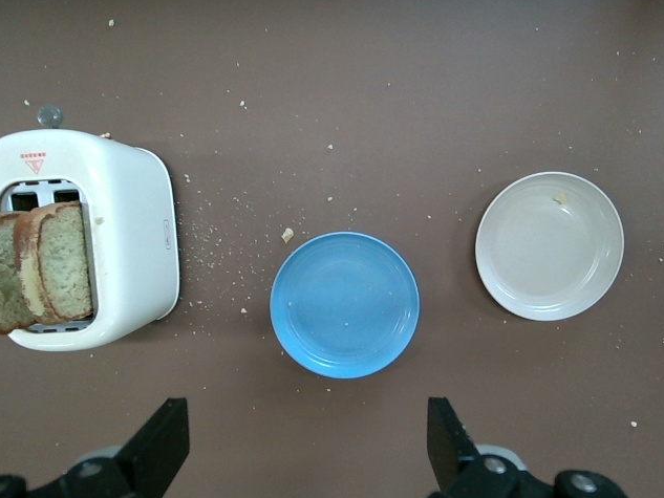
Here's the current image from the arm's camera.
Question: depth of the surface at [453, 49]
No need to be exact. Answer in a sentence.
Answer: The picture puts the surface at [453, 49] at a depth of 53 cm.

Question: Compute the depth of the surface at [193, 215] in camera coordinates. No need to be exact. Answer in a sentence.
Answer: In this image, the depth of the surface at [193, 215] is roughly 55 cm.

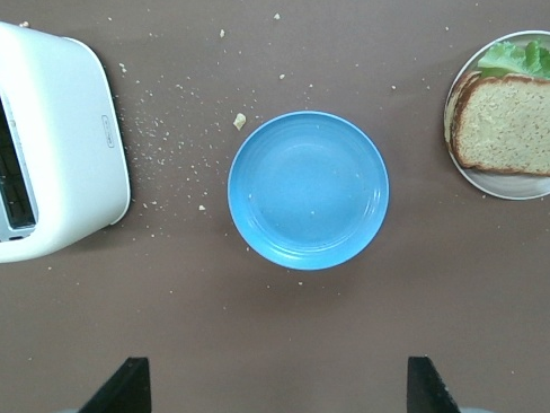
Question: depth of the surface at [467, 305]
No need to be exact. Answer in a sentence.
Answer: The picture puts the surface at [467, 305] at a depth of 57 cm.

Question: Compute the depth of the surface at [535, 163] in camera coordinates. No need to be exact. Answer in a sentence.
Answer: In this image, the depth of the surface at [535, 163] is roughly 49 cm.

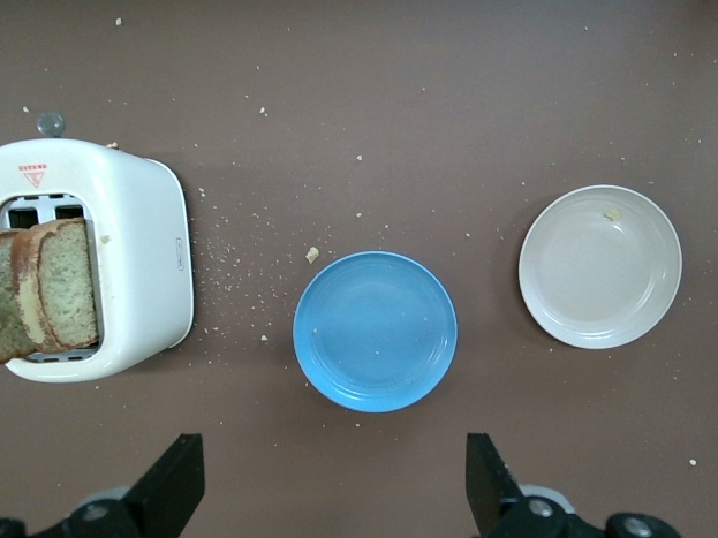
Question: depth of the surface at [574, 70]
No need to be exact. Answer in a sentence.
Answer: The picture puts the surface at [574, 70] at a depth of 53 cm.

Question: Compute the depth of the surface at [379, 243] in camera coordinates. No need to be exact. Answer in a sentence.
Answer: In this image, the depth of the surface at [379, 243] is roughly 55 cm.

